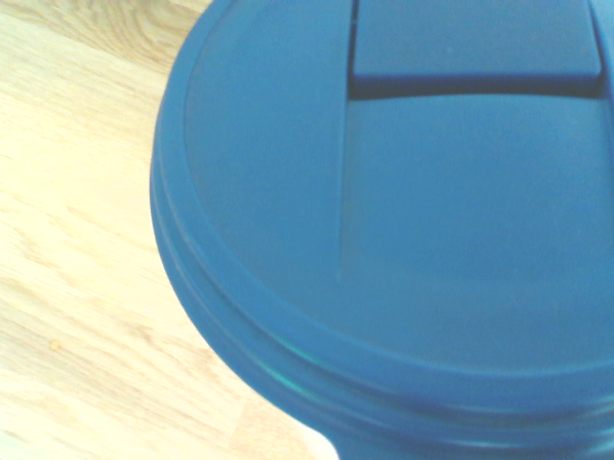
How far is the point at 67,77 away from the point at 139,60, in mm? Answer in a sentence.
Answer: The actual distance between the point at 67,77 and the point at 139,60 is close to 47 mm.
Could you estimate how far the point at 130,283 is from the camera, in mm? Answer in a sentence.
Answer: By my estimate, the point at 130,283 is 360 mm from the camera.
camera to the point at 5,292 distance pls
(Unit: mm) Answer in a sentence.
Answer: The camera sees the point at 5,292 at a depth of 354 mm.
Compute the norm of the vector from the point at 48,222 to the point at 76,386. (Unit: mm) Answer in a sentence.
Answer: Going straight from the point at 48,222 to the point at 76,386 covers 101 mm.
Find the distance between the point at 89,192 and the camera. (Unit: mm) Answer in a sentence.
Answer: The point at 89,192 is at a depth of 368 mm.
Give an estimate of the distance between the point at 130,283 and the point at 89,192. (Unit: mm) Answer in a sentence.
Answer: The actual distance between the point at 130,283 and the point at 89,192 is close to 64 mm.
